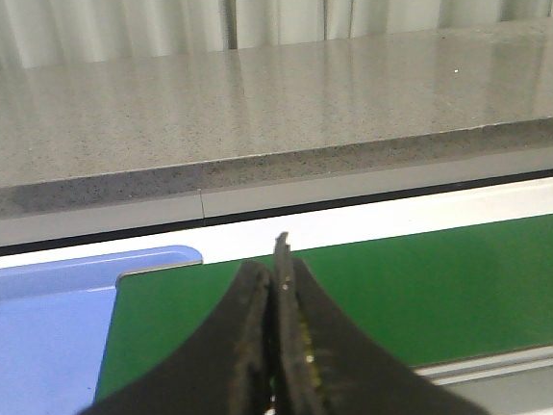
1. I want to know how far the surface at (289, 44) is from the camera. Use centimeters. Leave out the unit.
116.8
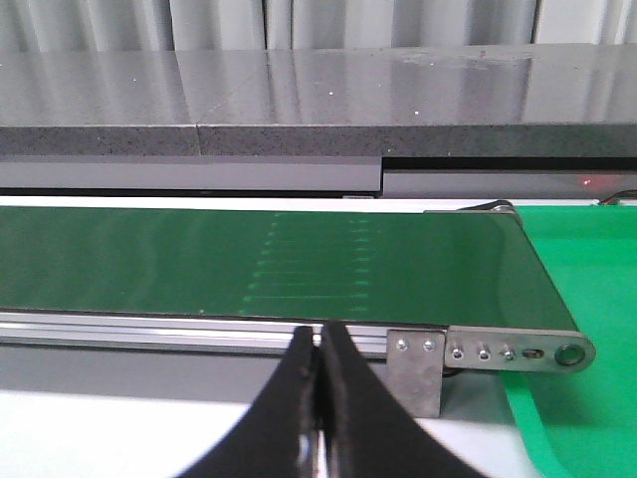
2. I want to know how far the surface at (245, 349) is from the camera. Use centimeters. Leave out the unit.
31.1
